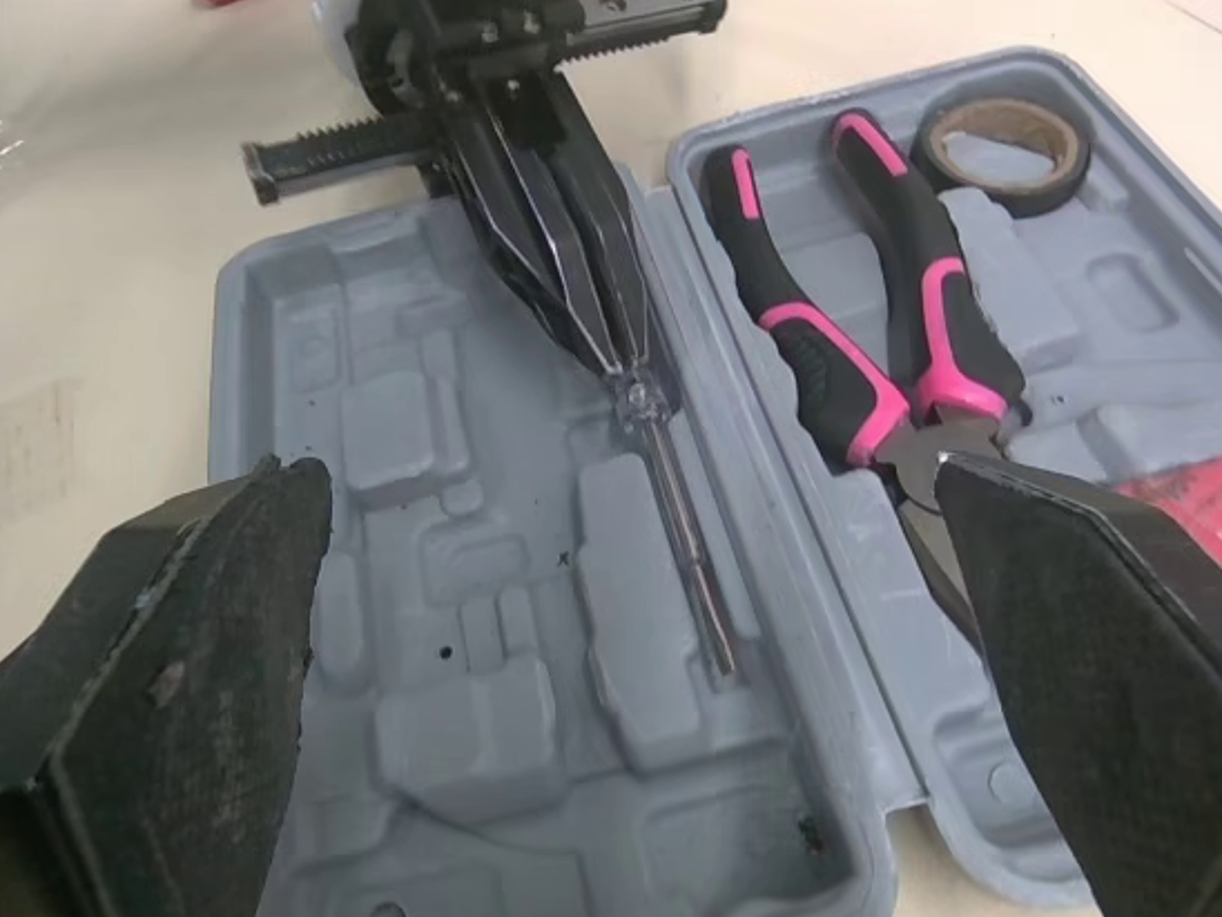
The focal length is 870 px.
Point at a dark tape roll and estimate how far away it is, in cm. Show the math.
Location: (1026, 123)
Opposite edges: (921, 124), (1082, 179)
Apparent span = sqrt((1082 - 921)**2 + (179 - 124)**2) = 170 px
True span ~ 4.6 cm
Depth = focal length * true span / apparent span = 870 * 4.6 / 170 = 23.5 cm
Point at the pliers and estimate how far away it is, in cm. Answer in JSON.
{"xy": [962, 378], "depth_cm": 19.2}
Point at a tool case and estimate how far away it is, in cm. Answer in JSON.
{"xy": [525, 753], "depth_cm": 17.1}
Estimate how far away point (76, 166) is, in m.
0.336
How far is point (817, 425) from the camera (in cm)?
19.2
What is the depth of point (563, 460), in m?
0.216
